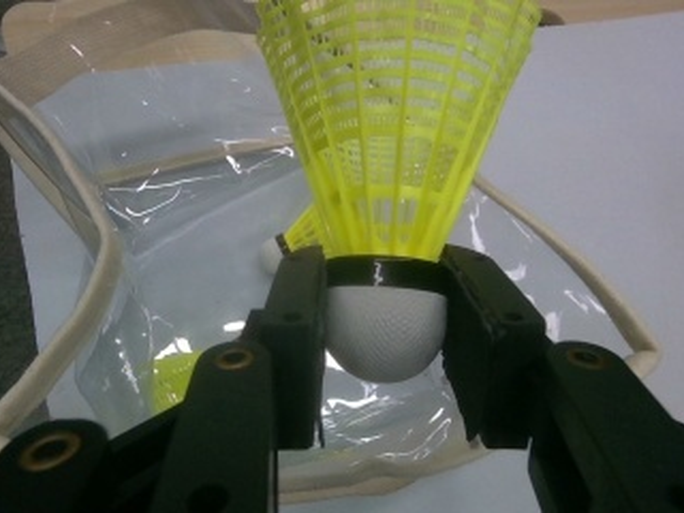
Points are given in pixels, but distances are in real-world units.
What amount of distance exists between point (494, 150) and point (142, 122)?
30.6cm

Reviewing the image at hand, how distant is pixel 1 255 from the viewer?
0.959 metres

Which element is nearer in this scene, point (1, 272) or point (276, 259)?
point (276, 259)

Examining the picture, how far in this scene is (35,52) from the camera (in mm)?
235

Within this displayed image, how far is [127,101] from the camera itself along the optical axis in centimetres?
36.6

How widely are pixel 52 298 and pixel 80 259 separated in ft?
0.101

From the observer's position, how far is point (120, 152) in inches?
13.77

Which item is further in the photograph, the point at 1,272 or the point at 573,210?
the point at 1,272

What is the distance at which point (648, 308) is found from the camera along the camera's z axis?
1.345 feet

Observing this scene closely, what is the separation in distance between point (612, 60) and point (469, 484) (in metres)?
0.466

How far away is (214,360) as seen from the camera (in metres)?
0.069

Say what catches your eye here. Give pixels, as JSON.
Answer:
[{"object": "yellow shuttlecock", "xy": [398, 129]}]

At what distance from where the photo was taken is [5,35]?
1.232 ft

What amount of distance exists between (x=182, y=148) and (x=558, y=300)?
0.332 metres

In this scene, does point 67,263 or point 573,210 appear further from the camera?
point 573,210

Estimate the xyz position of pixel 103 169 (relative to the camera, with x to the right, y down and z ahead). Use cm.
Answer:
(-17.6, -6.4, 34.0)

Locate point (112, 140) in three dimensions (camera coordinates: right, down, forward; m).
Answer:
(-0.176, -0.089, 0.352)

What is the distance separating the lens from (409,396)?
0.336 m
